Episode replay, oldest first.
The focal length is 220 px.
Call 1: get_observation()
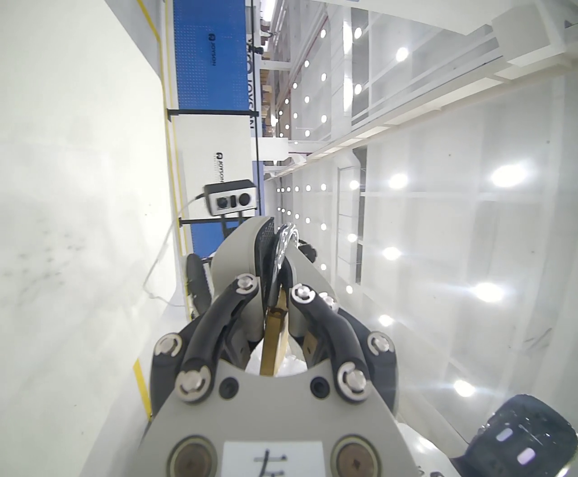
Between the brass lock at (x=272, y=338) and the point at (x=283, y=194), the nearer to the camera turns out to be the brass lock at (x=272, y=338).
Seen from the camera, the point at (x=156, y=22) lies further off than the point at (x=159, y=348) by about 228 cm.
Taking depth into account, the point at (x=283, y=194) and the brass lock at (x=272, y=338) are 721 cm apart.
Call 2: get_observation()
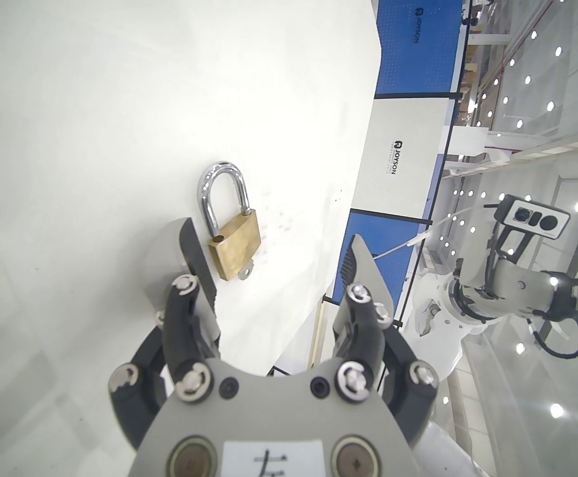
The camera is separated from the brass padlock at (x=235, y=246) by 15 cm.
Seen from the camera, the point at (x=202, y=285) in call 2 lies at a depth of 10 cm.
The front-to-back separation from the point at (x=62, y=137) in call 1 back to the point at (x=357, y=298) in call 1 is 507 cm.
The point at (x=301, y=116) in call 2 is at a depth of 21 cm.
